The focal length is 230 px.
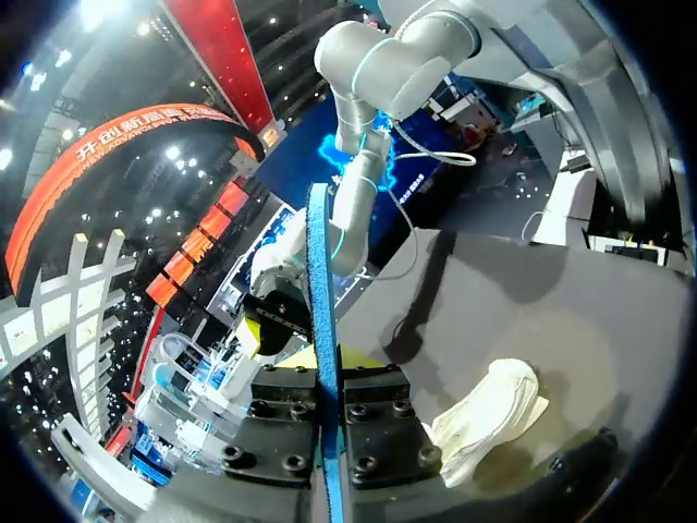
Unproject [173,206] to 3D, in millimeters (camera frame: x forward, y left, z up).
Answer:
(5029, 4603, 1499)

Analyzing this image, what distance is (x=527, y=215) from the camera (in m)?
1.262

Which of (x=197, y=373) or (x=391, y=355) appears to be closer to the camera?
(x=391, y=355)

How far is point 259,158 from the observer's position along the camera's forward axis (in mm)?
5602

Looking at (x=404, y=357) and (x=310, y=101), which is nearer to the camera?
(x=404, y=357)

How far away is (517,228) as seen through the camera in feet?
4.265

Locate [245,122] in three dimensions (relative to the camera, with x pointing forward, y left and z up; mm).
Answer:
(4952, 2517, 3665)

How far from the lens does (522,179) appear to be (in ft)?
4.948

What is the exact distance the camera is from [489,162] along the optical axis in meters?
2.166

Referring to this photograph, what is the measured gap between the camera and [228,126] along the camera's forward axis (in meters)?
4.243

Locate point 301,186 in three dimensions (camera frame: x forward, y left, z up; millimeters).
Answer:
(2097, 374, 702)

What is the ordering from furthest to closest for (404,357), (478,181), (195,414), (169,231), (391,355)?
(169,231) > (195,414) > (478,181) > (391,355) > (404,357)

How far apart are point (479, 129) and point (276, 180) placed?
3.007m

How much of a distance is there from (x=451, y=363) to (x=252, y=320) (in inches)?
14.70

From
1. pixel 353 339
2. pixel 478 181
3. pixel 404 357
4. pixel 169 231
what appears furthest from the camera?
pixel 169 231

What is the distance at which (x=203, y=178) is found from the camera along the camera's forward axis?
523.0 centimetres

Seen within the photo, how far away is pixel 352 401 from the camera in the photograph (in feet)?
0.243

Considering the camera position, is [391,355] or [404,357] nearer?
[404,357]

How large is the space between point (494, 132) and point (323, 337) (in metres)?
3.756

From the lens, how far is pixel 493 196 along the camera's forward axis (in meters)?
1.775

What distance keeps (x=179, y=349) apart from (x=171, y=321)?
4.687 feet

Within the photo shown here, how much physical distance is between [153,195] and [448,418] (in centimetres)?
630.0

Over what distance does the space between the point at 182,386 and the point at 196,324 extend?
2044 millimetres
